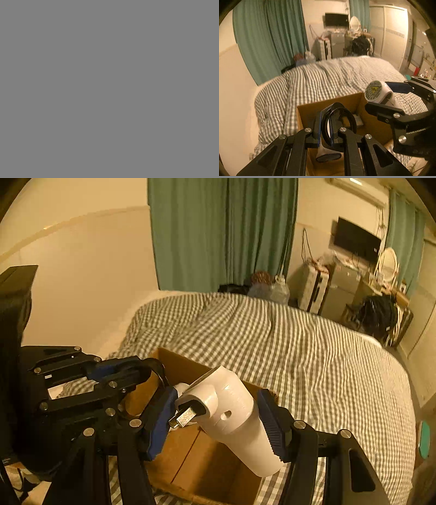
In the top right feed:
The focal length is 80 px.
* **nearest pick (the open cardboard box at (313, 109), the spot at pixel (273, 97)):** the open cardboard box at (313, 109)
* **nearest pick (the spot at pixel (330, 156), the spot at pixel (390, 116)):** the spot at pixel (390, 116)
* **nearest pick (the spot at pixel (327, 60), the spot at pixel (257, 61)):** the spot at pixel (327, 60)
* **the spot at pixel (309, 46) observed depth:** 245.8 cm
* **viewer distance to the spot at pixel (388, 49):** 208.6 cm
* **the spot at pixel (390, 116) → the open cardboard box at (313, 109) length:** 19.7 cm
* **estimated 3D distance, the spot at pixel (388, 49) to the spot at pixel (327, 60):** 293.0 cm
